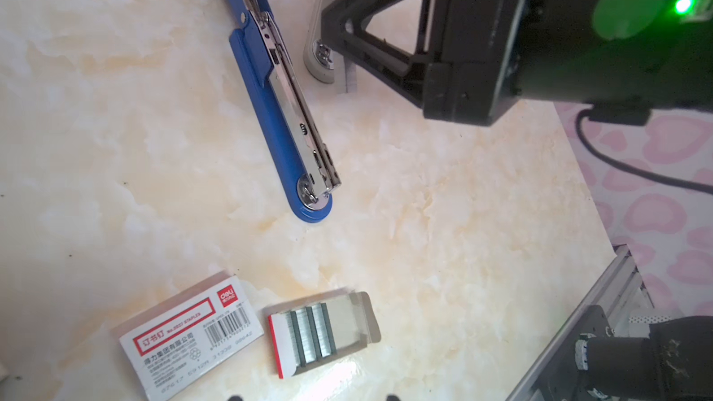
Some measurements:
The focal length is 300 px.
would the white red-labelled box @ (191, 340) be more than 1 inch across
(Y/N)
Y
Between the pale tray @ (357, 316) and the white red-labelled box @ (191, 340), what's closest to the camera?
It looks like the white red-labelled box is nearer.
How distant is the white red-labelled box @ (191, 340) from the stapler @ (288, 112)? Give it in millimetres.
Looks like 158 millimetres.
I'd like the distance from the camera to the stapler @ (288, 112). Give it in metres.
It's roughly 0.22 metres from the lens.
